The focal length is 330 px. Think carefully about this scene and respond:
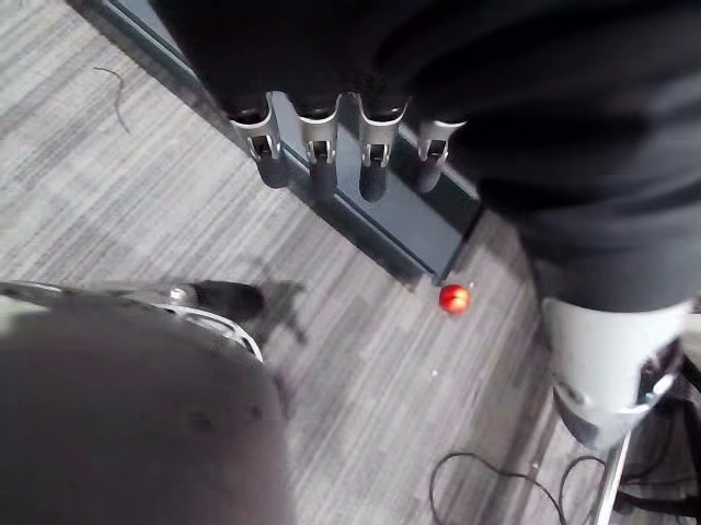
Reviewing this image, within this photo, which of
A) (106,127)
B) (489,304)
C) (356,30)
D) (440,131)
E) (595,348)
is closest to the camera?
(356,30)

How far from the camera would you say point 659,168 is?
0.062m

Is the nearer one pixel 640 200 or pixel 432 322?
pixel 640 200

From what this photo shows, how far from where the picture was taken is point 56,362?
0.145m

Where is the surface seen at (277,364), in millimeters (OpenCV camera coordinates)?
(-145, 162, 580)

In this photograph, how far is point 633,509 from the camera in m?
0.785

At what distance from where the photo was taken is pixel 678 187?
68 mm

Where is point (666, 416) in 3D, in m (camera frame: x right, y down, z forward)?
(0.825, 0.390, 0.892)

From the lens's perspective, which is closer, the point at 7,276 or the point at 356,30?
the point at 356,30

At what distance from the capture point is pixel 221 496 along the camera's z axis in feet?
0.558

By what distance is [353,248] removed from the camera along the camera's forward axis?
649mm

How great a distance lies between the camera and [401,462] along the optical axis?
632 millimetres

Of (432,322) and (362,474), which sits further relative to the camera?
(432,322)

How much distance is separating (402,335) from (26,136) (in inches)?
27.15

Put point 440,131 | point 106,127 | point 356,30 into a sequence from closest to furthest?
point 356,30, point 440,131, point 106,127

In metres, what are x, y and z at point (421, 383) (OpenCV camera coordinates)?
(0.121, 0.223, 0.665)

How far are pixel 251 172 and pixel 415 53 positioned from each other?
23.22 inches

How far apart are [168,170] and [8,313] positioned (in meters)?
0.458

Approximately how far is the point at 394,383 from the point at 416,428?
0.323 feet

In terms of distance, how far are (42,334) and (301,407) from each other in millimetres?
481

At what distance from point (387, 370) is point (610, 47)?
0.639 metres

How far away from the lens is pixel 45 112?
0.498m

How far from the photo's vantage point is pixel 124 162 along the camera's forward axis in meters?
0.529
